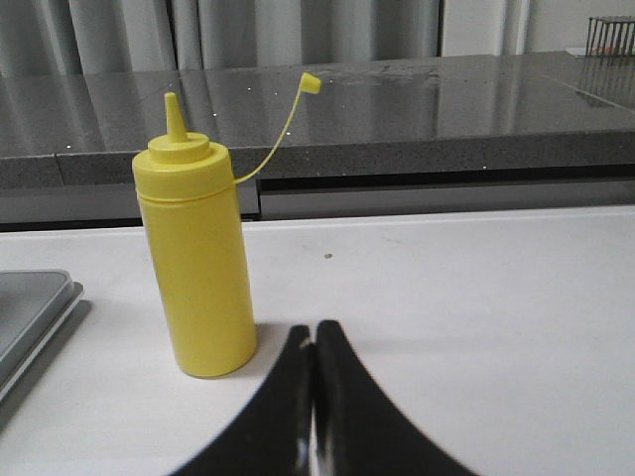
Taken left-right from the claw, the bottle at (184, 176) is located 82 mm to the left.
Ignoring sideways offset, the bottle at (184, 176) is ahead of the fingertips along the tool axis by 186 mm.
